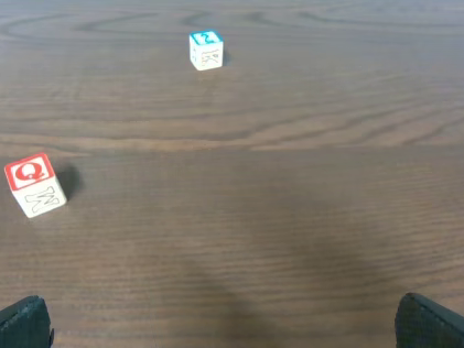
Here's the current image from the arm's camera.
How much jaw opening does the cube @ (33, 181) require (m)? Digits only. 0.031
Guess how far the cube @ (33, 181) is from the lens. (in m) Digits only. 0.251
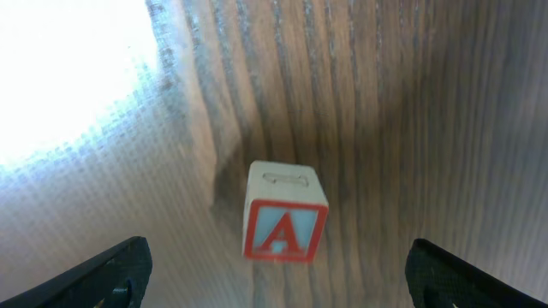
Guess how far the cube is from the lens. (in m) Digits only. 0.105
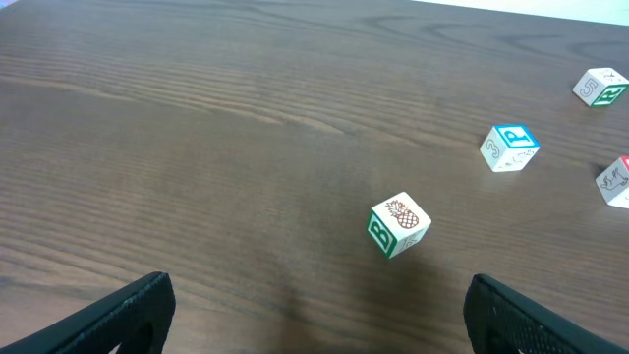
Guess how far the cube @ (398, 222) is from the lens. (in m) Digits only. 0.213
